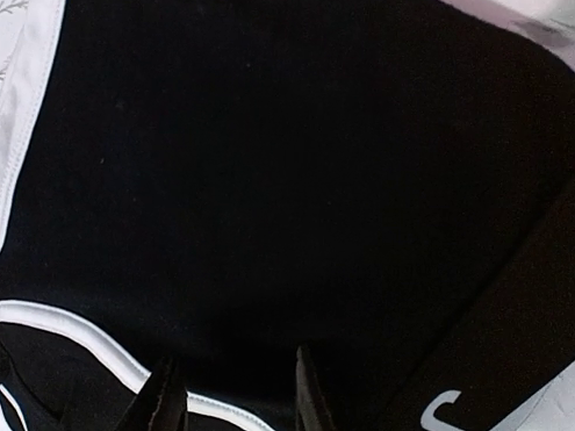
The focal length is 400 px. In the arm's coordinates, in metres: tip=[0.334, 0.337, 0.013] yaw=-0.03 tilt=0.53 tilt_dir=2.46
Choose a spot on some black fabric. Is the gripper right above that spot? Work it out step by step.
Black fabric: at (288, 152)
Spot straight below the gripper: (253, 355)
Error right in the image ≈ 0.010 m
Error up in the image ≈ 0.056 m
Image right, in the arm's axes = (cos(yaw), sin(yaw)) = (cos(-0.03), sin(-0.03)) = (1.000, -0.030)
Image up, in the arm's axes = (-sin(yaw), cos(yaw)) = (0.030, 1.000)
Move = error right × image right + error up × image up = 0.010 × (1.000, -0.030) + 0.056 × (0.030, 1.000) = (0.012, 0.056) m
New position = tip + move = (0.334, 0.337) + (0.012, 0.056) = (0.346, 0.393) m
Distance to move = √(0.012² + 0.056²) = 0.057 m
Lined up (within 0.02 m)? 0.057 ≥ 0.02, so no
